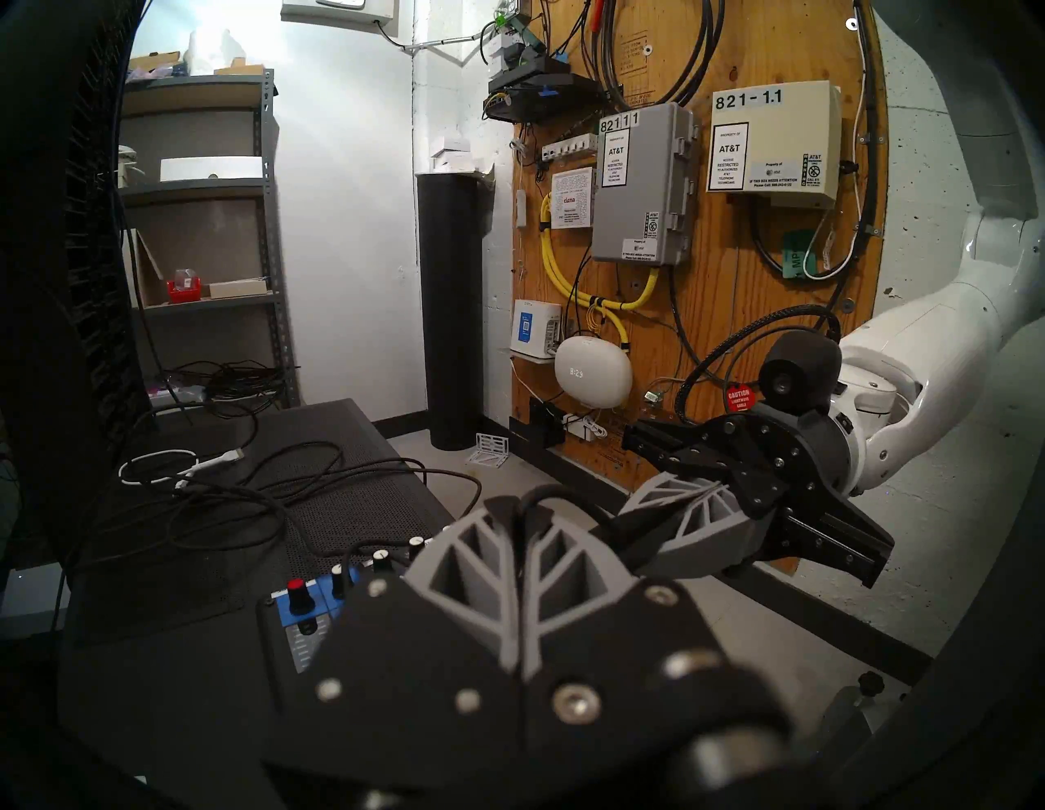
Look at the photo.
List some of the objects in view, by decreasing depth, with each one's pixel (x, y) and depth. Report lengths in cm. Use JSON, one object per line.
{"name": "black cylinder", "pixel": [450, 232], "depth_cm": 164.4}
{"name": "white box", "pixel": [536, 332], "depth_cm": 144.2}
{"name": "yellow cable", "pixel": [551, 267], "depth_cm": 140.9}
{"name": "white box", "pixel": [242, 287], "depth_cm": 122.2}
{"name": "white box", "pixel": [571, 190], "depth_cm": 119.5}
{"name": "white rounded router", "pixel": [595, 372], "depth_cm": 117.9}
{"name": "red plastic container", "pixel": [176, 295], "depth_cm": 109.7}
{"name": "white box", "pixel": [232, 167], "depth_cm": 109.4}
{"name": "gray metal shelf", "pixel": [170, 192], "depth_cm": 103.4}
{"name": "gray utility box", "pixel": [644, 202], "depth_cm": 91.3}
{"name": "beige utility box", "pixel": [780, 143], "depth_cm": 64.8}

